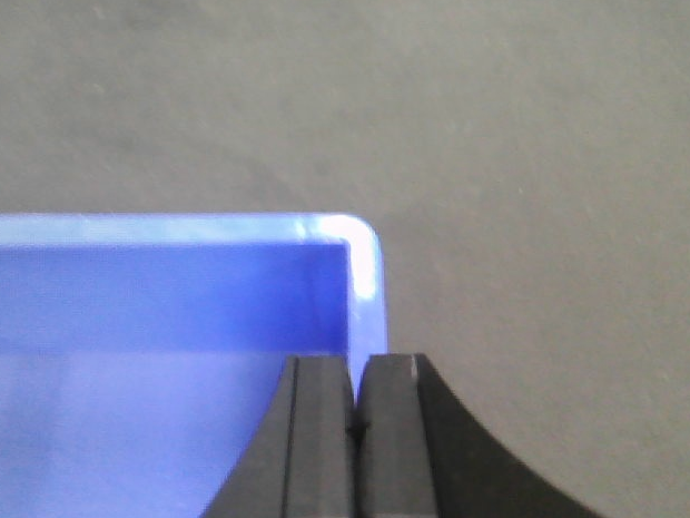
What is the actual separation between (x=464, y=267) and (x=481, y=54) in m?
0.278

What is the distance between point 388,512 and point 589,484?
335 millimetres

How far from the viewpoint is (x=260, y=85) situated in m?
0.569

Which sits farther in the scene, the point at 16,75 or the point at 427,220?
the point at 16,75

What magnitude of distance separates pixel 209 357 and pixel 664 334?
33.3 cm

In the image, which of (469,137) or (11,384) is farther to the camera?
(469,137)

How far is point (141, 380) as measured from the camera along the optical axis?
387 millimetres

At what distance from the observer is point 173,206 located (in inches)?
18.91

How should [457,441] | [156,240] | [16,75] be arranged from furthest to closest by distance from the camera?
[16,75] → [156,240] → [457,441]

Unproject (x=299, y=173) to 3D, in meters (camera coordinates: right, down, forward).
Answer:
(-0.041, -0.079, 0.501)

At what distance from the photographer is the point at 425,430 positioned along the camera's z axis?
0.292ft

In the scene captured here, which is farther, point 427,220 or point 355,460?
point 427,220

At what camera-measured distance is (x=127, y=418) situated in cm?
37.5

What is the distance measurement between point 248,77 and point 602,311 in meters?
0.406

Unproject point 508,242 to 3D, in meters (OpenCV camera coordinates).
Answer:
(0.135, -0.014, 0.454)

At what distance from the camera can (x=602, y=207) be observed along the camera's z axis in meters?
0.477

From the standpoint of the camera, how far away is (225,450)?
1.200ft

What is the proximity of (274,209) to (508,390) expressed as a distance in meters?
0.239

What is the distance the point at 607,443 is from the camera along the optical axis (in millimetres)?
367

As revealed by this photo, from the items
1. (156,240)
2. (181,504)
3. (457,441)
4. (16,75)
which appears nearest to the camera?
(457,441)

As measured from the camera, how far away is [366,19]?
2.034ft

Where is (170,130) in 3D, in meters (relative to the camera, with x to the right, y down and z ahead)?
(-0.168, -0.124, 0.531)

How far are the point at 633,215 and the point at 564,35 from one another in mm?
246
